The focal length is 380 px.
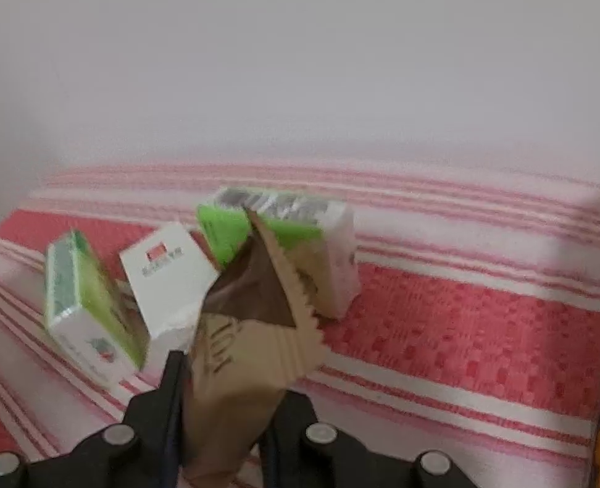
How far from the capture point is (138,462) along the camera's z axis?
64 mm

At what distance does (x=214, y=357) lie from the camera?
73 millimetres

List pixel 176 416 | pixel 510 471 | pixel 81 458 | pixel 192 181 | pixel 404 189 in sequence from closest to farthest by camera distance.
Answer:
pixel 81 458 < pixel 176 416 < pixel 510 471 < pixel 404 189 < pixel 192 181

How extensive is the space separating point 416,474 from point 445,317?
0.413 ft

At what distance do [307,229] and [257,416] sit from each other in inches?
4.13

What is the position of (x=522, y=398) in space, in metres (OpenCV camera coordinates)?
(0.105, 0.066, 0.142)

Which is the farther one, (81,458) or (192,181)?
(192,181)

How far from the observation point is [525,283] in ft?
0.61

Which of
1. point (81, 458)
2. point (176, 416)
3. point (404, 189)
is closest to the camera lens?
point (81, 458)

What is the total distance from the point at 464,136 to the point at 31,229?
0.46 m

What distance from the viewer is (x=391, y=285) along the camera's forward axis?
0.672 ft

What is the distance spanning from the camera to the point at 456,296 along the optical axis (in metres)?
0.19

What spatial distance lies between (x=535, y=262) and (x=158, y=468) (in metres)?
0.21

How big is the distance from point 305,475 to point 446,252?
173 millimetres

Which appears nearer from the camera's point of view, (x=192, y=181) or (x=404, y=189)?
(x=404, y=189)

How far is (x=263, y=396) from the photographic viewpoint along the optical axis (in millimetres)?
68

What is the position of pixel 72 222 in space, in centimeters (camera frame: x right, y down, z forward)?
(-23.4, -2.5, 34.5)

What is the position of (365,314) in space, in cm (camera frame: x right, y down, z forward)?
(3.5, 3.6, 19.5)

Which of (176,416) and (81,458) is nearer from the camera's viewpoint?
(81,458)

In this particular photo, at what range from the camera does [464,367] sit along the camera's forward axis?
0.16m

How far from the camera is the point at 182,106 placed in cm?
35.5

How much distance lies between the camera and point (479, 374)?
0.509 ft
